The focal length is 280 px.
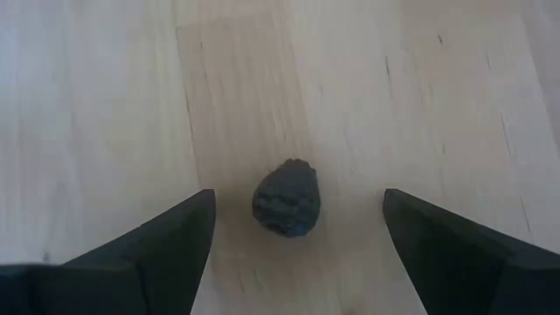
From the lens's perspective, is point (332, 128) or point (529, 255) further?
point (332, 128)

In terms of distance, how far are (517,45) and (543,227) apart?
0.237 feet

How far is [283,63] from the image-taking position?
11.6 cm

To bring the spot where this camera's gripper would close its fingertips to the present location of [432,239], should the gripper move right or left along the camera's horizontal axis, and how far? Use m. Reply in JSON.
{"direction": "right", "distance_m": 0.033}

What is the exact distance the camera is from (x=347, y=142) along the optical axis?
11.2 cm

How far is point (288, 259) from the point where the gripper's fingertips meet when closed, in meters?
0.022

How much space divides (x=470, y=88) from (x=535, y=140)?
32 millimetres

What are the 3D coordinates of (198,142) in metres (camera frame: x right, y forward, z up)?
(-0.033, 0.114, 0.006)

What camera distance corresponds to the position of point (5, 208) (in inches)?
4.55

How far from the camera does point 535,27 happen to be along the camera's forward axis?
11.3 cm

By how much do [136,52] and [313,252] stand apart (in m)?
0.109

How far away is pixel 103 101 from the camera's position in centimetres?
11.8

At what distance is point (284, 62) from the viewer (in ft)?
0.380

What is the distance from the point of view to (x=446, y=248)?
0.074 metres

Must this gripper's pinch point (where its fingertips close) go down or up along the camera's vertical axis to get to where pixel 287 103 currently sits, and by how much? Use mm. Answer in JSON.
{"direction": "up", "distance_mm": 40}

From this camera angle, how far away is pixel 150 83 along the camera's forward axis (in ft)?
0.385

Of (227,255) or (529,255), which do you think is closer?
(529,255)

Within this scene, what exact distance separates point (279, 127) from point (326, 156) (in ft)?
0.072

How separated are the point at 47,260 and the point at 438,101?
16.9 centimetres

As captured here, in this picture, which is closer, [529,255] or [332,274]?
[529,255]

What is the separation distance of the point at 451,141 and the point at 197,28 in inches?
4.46

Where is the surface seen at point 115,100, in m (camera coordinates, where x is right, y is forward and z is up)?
(-0.069, 0.117, 0.024)

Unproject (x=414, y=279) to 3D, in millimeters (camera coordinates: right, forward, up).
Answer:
(43, 90, -39)

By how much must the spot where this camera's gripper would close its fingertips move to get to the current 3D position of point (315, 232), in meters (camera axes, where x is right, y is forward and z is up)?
(0.003, 0.001, -0.010)

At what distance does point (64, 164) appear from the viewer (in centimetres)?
11.6
